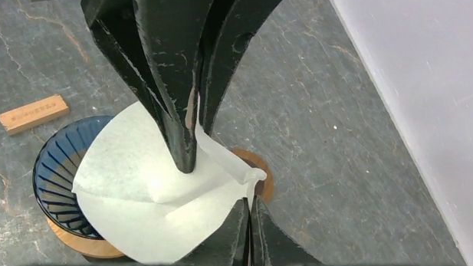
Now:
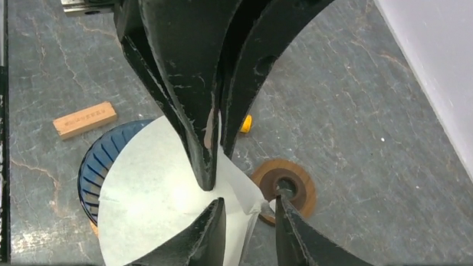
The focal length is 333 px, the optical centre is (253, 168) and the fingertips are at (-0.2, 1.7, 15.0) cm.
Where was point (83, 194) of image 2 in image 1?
[39, 191]
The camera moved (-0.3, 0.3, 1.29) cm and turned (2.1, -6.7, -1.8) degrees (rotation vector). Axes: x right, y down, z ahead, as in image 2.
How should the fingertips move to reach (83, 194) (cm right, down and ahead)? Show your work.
Match in image 1: (39, 191)
Lens distortion: small
Corrected for the turn = (39, 191) rotated by (-2.1, 6.7, 1.8) degrees = (89, 196)
Parallax in x = 89 - 83 = 6 px, too small to triangulate
Depth by eye ≈ 21.8 cm
Right of the camera = (x - centre x) * depth / focal length = (83 - 253) * 21.8 / 333 = -11.1 cm
Down from the camera = (y - centre y) * depth / focal length = (194 - 168) * 21.8 / 333 = 1.7 cm
From the fingertips = (right, down, depth) - fingertips = (-11.1, 1.7, 21.8) - (-0.2, 1.7, 15.0) = (-10.9, 0.0, 6.8) cm
Between the fingers? no
